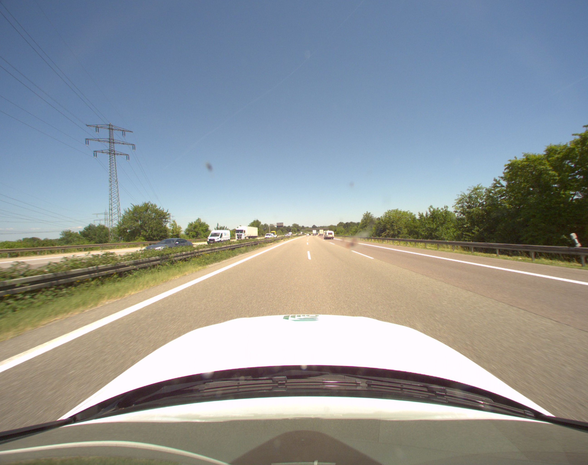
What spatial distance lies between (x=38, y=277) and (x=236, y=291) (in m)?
4.35

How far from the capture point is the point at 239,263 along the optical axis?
38.8 ft

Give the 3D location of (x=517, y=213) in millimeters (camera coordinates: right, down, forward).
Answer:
(15811, -1228, 15887)

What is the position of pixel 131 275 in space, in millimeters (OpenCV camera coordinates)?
(-5507, 1436, 7274)

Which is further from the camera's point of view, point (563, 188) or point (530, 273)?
point (563, 188)

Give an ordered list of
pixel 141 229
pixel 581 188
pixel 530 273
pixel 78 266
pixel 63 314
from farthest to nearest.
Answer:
pixel 141 229 > pixel 581 188 > pixel 530 273 > pixel 78 266 > pixel 63 314

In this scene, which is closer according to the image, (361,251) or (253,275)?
(253,275)

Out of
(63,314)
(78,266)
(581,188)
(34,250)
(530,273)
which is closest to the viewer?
(63,314)

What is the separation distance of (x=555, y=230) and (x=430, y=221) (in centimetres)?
1464

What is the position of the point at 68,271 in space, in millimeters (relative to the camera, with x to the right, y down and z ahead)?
(-5803, 997, 5570)

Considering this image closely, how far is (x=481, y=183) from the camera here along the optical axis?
21.1 metres

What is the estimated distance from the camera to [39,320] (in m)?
3.99

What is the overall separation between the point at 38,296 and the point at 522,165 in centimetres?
2292

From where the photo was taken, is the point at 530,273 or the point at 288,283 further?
the point at 530,273

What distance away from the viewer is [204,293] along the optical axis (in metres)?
5.73

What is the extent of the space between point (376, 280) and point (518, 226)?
15400mm

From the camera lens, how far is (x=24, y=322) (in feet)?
12.6

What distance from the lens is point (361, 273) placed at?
8101mm

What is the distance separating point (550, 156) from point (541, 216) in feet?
11.9

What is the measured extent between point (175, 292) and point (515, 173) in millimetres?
21093

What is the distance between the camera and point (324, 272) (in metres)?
8.63

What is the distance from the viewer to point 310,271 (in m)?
8.87

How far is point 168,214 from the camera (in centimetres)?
4452
